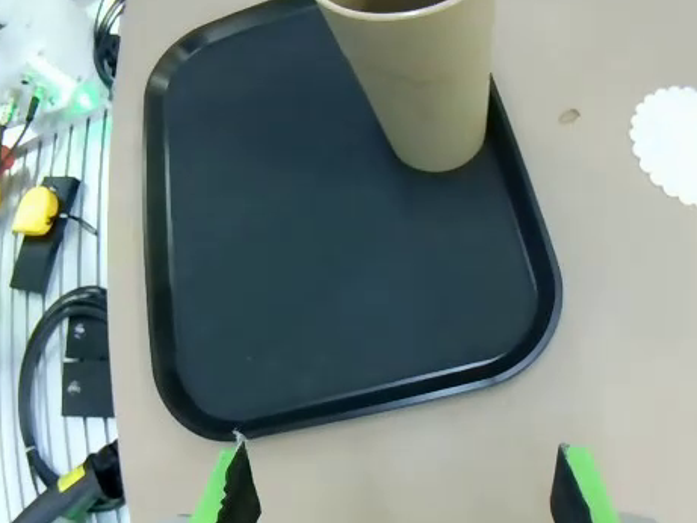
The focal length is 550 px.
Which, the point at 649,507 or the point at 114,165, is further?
the point at 114,165

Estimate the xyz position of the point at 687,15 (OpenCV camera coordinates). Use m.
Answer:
(0.263, -0.203, 0.349)

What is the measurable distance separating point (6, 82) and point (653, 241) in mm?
768

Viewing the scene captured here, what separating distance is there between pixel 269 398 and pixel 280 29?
0.294 metres

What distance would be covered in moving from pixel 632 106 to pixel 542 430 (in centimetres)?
22.8

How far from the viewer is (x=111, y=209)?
41.4 centimetres

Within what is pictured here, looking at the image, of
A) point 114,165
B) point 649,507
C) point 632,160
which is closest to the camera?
point 649,507

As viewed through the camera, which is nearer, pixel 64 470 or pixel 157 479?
pixel 157 479

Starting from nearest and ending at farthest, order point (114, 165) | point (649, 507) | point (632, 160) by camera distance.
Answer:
point (649, 507) < point (632, 160) < point (114, 165)

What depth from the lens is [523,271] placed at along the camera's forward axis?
0.319 metres

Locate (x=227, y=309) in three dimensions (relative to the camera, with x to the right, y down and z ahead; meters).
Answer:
(-0.081, 0.031, 0.360)

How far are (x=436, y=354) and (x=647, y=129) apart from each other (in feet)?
0.692

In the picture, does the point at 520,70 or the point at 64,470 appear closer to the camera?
the point at 520,70

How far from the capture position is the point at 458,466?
29.4 centimetres

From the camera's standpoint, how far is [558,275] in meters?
0.301

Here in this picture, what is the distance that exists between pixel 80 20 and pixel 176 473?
1.979 ft

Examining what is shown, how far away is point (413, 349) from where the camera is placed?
320mm

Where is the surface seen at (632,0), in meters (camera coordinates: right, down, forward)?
(0.221, -0.214, 0.365)

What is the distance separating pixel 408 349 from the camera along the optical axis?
32.1cm

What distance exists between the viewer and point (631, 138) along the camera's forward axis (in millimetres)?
329

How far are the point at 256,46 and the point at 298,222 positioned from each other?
17.1 cm

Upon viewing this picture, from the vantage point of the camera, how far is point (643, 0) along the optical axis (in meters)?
0.362

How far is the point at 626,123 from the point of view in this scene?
333 millimetres
